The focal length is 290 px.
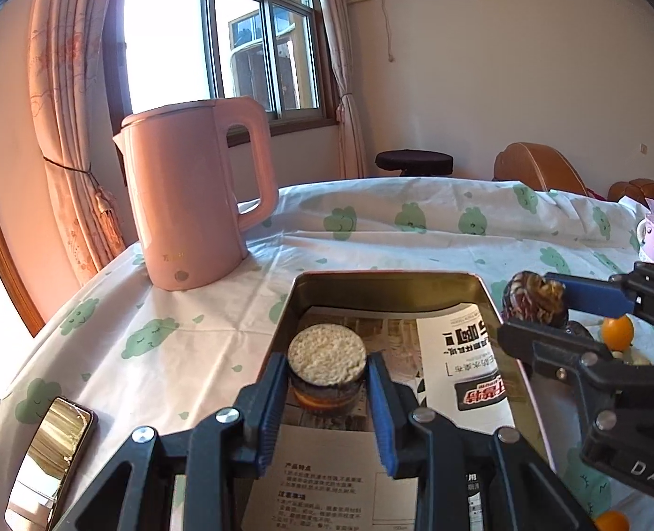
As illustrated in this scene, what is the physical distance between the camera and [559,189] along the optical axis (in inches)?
37.68

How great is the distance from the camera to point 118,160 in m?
0.752

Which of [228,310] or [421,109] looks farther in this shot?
[421,109]

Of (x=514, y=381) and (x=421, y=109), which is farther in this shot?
(x=421, y=109)

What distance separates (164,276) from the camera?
0.307m

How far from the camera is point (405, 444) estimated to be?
6.8 centimetres

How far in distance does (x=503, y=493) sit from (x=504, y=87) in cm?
270.1

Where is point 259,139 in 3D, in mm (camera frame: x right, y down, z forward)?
(-79, -149, 309)

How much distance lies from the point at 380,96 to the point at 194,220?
2491 millimetres

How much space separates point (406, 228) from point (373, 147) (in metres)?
2.370

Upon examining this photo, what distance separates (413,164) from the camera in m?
1.876

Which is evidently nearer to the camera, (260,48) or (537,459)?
(537,459)

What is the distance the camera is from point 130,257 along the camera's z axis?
36.1cm

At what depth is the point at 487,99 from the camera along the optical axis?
1.834 meters

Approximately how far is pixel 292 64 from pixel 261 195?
1993 millimetres

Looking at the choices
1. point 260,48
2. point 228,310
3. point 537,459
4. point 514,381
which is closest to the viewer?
point 537,459

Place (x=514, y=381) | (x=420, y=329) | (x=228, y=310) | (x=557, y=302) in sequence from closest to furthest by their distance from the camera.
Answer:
(x=557, y=302) → (x=514, y=381) → (x=420, y=329) → (x=228, y=310)

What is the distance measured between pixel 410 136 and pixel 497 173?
0.858 m

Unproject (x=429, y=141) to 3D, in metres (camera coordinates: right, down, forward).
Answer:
(0.899, -1.108, 2.256)

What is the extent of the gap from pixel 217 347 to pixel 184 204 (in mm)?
162

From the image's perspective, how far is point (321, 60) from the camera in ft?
6.129

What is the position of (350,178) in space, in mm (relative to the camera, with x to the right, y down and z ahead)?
(196, -734, 2342)

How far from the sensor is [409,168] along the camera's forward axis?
1.924m
